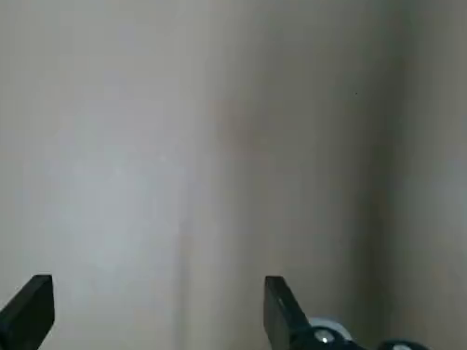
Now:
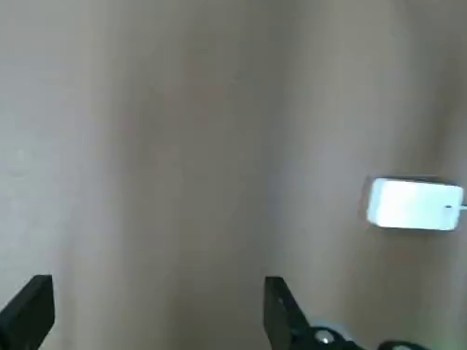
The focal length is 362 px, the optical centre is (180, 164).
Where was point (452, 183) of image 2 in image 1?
out of view
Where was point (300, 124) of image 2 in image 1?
[418, 138]
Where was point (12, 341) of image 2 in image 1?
on the gripper
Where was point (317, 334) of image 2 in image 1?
on the gripper
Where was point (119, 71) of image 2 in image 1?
[245, 90]
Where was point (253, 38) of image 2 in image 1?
[370, 56]
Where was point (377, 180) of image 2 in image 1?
out of view
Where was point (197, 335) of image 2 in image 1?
hidden
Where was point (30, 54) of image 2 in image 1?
[172, 77]
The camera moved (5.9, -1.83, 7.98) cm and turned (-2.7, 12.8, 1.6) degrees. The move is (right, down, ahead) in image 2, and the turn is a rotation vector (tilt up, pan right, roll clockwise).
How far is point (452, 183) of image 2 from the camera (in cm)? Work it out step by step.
In image 1: out of view, so can't triangulate
Depth by eye ≈ 71.0 cm
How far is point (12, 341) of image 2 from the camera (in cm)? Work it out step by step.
In image 1: it moves with the camera, so can't triangulate
Depth by eye ≈ 11.1 cm
